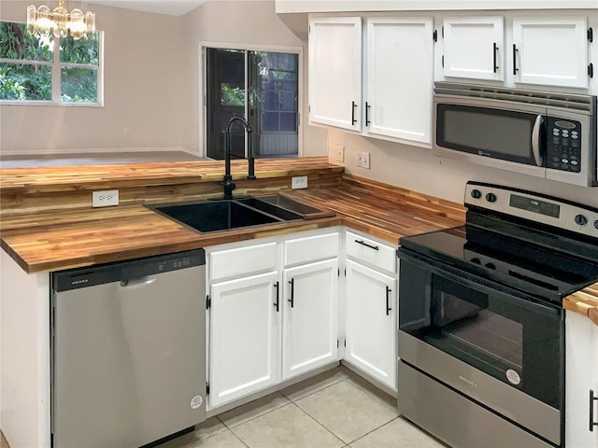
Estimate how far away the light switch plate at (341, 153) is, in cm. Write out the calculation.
Opposite edges: (340, 145), (340, 163)
Physical size ~ 10.8 cm
Size in the image = 163 - 145 = 18 px
Focal length ~ 560 px
Distance = focal length * physical size / size in the image = 560 * 10.8 / 18 = 336.0 cm
